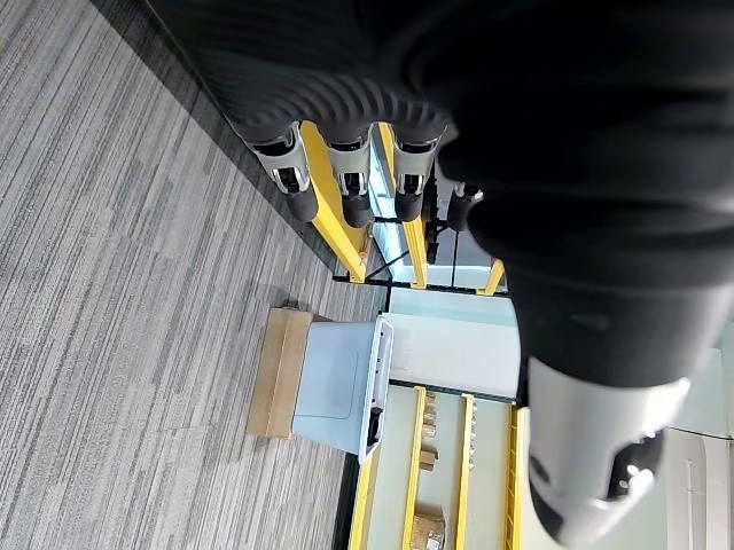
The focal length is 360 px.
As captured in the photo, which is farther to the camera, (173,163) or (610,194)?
(173,163)

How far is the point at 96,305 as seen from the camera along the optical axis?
0.627m

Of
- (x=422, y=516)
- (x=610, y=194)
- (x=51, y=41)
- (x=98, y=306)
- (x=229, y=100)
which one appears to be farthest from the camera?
(x=422, y=516)

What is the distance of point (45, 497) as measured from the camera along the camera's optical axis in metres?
0.580

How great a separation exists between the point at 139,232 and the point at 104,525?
57.3 cm

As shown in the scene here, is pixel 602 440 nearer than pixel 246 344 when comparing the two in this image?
Yes

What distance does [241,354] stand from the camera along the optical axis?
3.413 feet

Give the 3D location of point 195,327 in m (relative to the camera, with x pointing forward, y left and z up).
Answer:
(0.862, 0.430, -0.076)

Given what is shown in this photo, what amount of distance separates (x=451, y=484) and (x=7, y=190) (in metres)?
2.354

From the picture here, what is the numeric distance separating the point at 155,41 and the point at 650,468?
2.946 feet

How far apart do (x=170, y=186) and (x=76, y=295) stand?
27.5 cm

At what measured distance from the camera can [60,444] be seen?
0.594 metres

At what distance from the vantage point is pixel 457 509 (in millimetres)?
2154

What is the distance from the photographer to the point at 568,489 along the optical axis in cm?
6.9

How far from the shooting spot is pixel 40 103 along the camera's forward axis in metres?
0.506

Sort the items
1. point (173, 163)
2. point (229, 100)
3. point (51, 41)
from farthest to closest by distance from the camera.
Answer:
1. point (173, 163)
2. point (51, 41)
3. point (229, 100)

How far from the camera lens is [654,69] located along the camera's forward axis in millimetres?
40

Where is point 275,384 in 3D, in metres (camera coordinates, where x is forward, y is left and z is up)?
(1.131, 0.312, -0.280)

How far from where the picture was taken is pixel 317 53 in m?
0.063

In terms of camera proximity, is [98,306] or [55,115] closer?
[55,115]

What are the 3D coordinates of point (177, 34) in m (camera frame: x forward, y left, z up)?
(0.067, 0.037, 0.049)

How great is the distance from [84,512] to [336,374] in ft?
2.046

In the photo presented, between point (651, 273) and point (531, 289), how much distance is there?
0.055 ft
